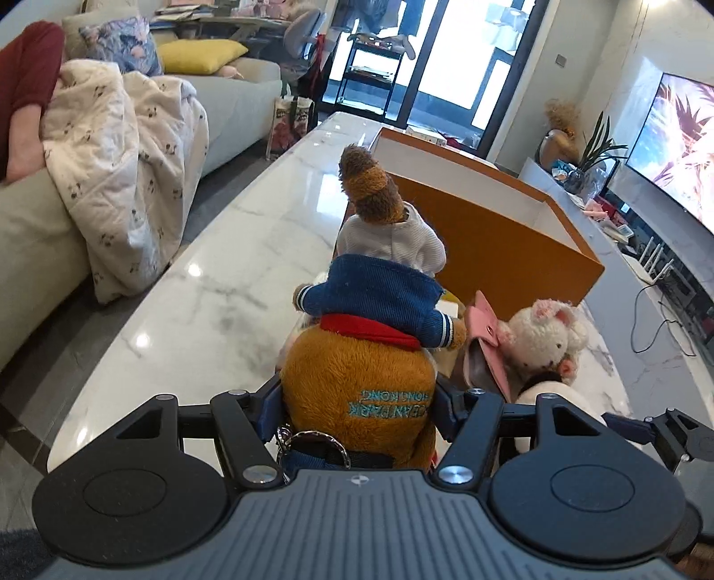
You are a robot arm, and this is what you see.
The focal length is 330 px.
From the camera's point of view, which is nearer: point column 512, row 126 or point column 246, row 454?
=> point column 246, row 454
From the camera's point of view, which is nearer: point column 278, row 47 or point column 389, row 142?
=> point column 389, row 142
From the camera's point of view, which is nearer: point column 231, row 182 or point column 332, row 211?
=> point column 332, row 211
